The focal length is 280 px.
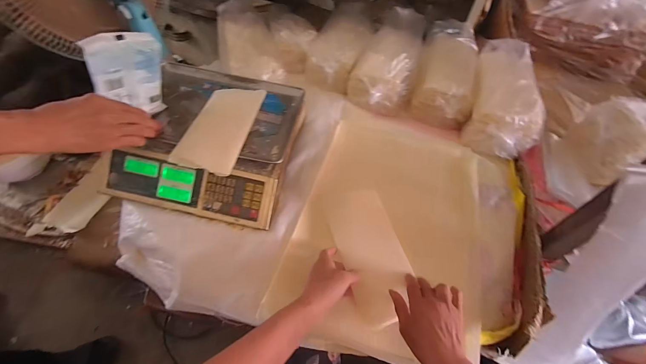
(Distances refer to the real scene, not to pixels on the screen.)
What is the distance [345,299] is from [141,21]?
0.798 m

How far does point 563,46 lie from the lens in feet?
3.112

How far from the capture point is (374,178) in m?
0.642

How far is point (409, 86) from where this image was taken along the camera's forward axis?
0.735 meters

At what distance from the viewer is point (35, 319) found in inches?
34.72

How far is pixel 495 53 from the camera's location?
743 millimetres

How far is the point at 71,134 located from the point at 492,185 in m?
0.759

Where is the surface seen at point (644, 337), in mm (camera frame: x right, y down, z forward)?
(676, 328, 599)

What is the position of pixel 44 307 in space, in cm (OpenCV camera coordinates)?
(-88.9, 40.1, 90.6)

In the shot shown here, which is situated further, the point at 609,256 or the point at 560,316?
the point at 560,316

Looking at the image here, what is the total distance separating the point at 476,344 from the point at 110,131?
0.646 metres

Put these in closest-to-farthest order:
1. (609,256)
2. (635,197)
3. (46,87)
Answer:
(635,197), (609,256), (46,87)

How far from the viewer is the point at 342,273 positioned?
416mm

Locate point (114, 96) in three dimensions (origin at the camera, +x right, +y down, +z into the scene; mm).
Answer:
(-344, -140, 468)

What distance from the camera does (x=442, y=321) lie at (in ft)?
1.260

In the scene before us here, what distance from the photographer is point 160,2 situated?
82.9 cm

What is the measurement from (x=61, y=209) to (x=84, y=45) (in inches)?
16.08

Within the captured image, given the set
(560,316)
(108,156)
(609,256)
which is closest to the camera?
(609,256)

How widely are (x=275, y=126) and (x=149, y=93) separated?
0.232m

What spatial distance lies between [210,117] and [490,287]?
0.587 m

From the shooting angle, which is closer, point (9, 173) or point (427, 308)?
point (427, 308)

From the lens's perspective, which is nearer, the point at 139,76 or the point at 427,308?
the point at 427,308

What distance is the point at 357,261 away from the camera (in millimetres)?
506
